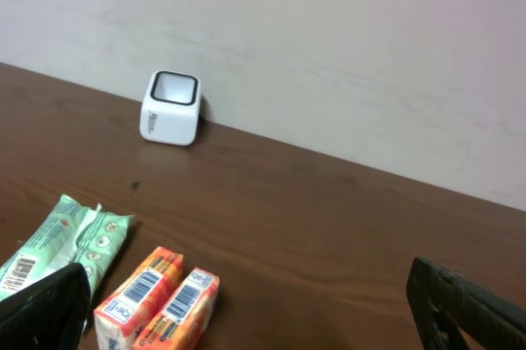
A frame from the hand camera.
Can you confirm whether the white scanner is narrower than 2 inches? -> no
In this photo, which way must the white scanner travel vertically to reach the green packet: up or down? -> down
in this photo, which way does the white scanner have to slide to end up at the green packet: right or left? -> left
